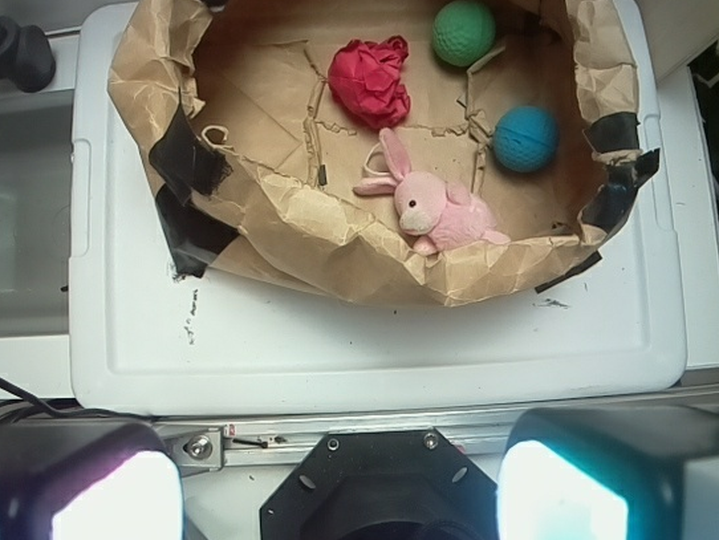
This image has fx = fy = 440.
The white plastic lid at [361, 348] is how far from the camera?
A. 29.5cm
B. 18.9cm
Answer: A. 29.5cm
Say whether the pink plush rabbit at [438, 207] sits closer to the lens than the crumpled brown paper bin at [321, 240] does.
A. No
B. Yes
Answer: A. No
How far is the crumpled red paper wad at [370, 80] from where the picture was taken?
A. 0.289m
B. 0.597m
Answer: A. 0.289m
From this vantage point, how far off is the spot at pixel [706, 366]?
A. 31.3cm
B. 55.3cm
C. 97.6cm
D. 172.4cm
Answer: A. 31.3cm
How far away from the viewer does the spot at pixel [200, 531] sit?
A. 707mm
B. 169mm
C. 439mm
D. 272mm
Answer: D. 272mm
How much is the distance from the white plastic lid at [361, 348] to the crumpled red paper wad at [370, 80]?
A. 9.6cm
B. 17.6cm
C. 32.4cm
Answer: B. 17.6cm
